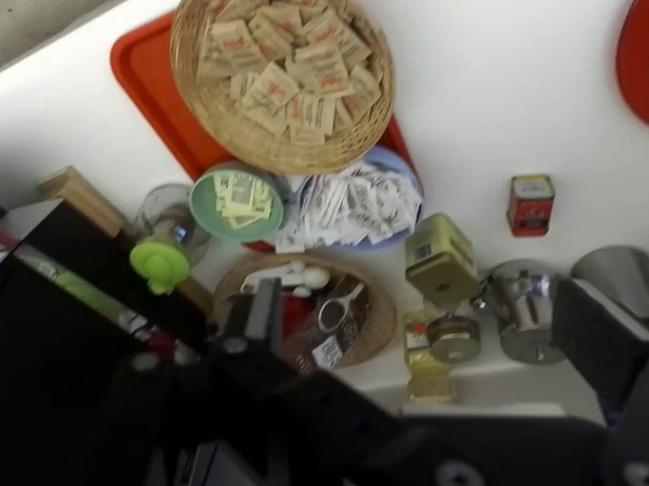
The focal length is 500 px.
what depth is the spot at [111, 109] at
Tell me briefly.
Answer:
The spot at [111, 109] has a depth from the camera of 626 mm.
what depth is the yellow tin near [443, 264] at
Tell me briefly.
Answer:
The yellow tin near [443, 264] has a depth from the camera of 628 mm.
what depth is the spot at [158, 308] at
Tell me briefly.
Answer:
The spot at [158, 308] has a depth from the camera of 744 mm.
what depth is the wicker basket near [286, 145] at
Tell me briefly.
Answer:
The wicker basket near [286, 145] has a depth from the camera of 585 mm.
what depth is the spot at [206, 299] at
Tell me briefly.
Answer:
The spot at [206, 299] has a depth from the camera of 835 mm.
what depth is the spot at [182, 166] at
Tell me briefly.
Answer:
The spot at [182, 166] has a depth from the camera of 664 mm.
